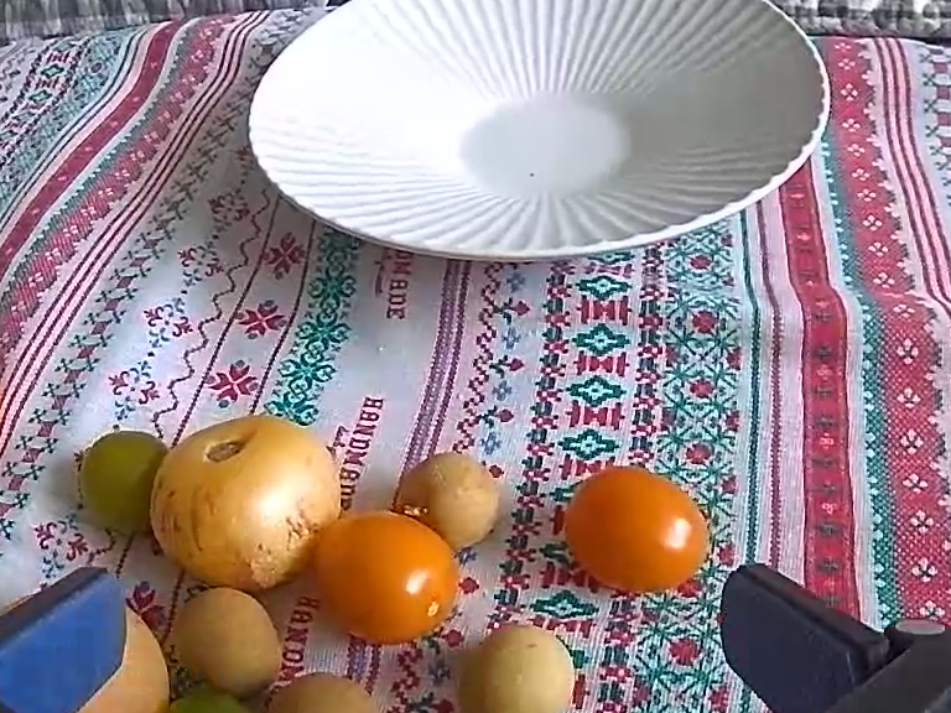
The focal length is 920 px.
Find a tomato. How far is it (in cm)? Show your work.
Pixel: (632, 526)
Opposite edges: (569, 505), (703, 559)
Span in pixels = sqrt((703 - 569)**2 + (559 - 505)**2) = 144 px
Actual span ~ 3.6 cm
Depth = focal length * actual span / span in pixels = 920 * 3.6 / 144 = 23.0 cm
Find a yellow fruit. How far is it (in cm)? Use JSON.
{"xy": [219, 639], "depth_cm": 20.9}
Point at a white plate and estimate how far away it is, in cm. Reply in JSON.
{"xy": [550, 102], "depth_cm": 36.0}
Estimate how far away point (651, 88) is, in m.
0.344
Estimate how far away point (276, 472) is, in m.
0.222
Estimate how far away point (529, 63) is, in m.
0.370
